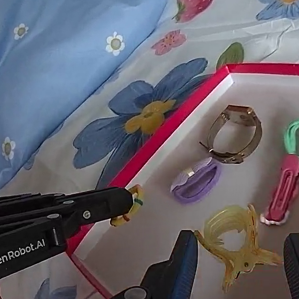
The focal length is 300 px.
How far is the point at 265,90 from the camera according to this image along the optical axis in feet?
1.02

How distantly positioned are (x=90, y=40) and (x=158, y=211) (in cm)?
47.4

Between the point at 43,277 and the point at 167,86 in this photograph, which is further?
the point at 167,86

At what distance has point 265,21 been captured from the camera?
440 mm

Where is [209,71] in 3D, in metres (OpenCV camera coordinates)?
(0.091, -0.124, 0.449)

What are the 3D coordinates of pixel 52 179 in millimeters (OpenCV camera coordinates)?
(-158, 45, 457)

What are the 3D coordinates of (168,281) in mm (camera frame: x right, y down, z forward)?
(4, 40, 83)

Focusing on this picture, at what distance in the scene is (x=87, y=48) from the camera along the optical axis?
612mm

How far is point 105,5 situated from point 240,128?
0.51 meters

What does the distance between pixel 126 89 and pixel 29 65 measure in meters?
0.26

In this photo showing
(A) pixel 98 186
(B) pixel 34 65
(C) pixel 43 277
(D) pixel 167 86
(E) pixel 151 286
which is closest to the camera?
(E) pixel 151 286

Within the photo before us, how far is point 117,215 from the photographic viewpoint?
0.661 feet

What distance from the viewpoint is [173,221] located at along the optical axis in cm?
25.1

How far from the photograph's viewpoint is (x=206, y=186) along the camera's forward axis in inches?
9.90

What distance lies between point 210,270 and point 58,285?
0.18 metres

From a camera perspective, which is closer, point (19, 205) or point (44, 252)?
point (44, 252)

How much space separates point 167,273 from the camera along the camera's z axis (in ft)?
0.29

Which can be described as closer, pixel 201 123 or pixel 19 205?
pixel 19 205

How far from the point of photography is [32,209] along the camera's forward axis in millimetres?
203

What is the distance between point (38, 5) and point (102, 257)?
717mm

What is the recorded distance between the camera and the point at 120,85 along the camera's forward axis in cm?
57.2

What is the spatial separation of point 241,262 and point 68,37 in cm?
63.0

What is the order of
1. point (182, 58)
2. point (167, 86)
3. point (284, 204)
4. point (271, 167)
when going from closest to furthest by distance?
point (284, 204) → point (271, 167) → point (167, 86) → point (182, 58)
